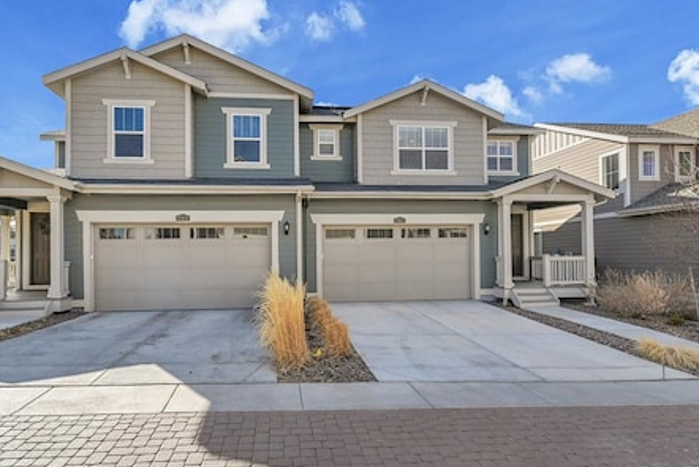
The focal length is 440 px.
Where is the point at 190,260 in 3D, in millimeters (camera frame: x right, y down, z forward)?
(-4522, 764, 12059)

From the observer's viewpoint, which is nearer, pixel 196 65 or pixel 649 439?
pixel 649 439

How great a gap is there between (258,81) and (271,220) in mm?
4649

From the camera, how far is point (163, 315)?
1092cm

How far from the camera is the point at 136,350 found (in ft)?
24.0

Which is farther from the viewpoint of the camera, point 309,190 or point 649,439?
point 309,190

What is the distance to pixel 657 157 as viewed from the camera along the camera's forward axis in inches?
738

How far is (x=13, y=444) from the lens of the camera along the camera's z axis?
12.2ft

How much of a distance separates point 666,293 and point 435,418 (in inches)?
415

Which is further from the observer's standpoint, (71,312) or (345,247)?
(345,247)

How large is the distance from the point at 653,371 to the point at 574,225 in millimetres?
13366

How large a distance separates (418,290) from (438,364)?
7004 millimetres

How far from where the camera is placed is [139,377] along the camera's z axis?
19.1 ft

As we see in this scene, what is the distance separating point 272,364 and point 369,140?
9781 mm

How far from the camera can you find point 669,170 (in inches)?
736

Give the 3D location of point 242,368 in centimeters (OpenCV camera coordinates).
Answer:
(-163, 203, 642)

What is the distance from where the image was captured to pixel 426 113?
1523 centimetres

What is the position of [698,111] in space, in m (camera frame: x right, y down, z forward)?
(15.40, -5.36, 21.57)

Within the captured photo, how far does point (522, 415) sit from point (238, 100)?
11.9 meters

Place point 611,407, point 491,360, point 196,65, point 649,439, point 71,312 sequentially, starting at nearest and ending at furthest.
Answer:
point 649,439
point 611,407
point 491,360
point 71,312
point 196,65

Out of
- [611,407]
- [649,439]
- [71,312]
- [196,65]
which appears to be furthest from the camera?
[196,65]

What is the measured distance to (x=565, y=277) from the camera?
14.5 metres

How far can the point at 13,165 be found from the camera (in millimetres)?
10530
